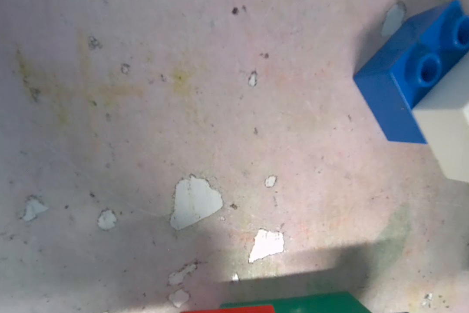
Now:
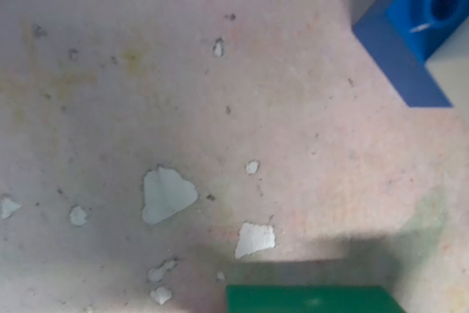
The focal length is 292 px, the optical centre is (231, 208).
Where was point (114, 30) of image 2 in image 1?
[166, 52]
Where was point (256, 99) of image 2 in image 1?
[279, 124]
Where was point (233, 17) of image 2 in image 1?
[266, 55]
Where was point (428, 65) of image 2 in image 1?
[414, 112]
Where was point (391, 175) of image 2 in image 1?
[373, 193]
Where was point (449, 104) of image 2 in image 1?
[424, 141]
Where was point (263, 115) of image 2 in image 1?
[283, 138]
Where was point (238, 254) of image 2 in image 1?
[252, 258]
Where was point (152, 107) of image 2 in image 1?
[191, 122]
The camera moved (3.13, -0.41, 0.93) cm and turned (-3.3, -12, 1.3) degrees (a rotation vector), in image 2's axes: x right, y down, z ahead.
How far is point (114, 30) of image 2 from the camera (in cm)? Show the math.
Same point in image 1: (166, 52)
Lens distortion: small, but non-square pixels can throw off triangulation
Depth by eye ≈ 8.4 cm
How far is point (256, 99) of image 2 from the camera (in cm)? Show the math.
Same point in image 1: (279, 124)
Lens distortion: small, but non-square pixels can throw off triangulation
Depth by eye ≈ 9.2 cm
